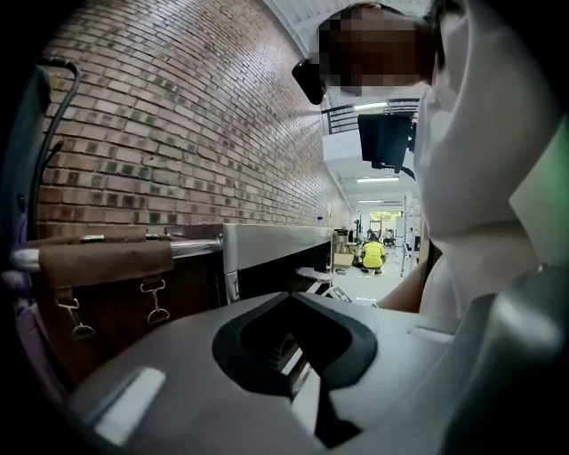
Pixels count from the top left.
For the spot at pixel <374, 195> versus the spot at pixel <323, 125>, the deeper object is the spot at pixel <374, 195>.
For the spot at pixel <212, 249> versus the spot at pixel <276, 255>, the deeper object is the spot at pixel <276, 255>.
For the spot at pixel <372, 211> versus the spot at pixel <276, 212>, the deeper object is the spot at pixel <372, 211>.
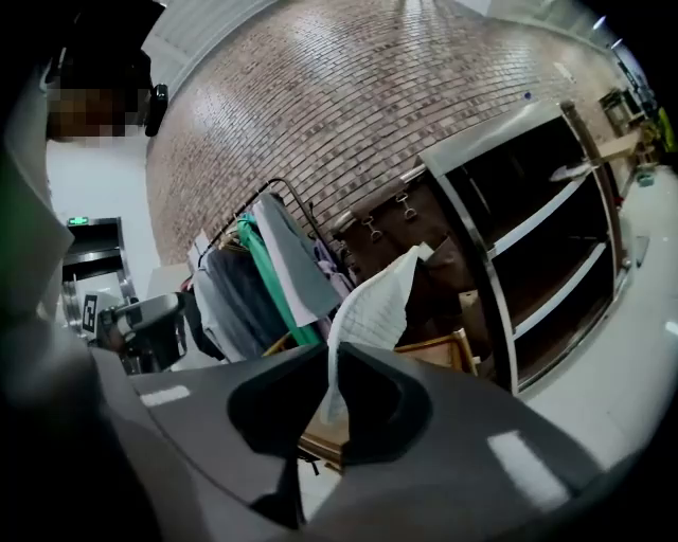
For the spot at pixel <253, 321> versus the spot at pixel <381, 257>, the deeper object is the spot at pixel <253, 321>.
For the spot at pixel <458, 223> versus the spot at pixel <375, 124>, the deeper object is the spot at pixel <375, 124>.
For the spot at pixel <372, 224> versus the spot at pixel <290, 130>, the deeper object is the spot at pixel <290, 130>.
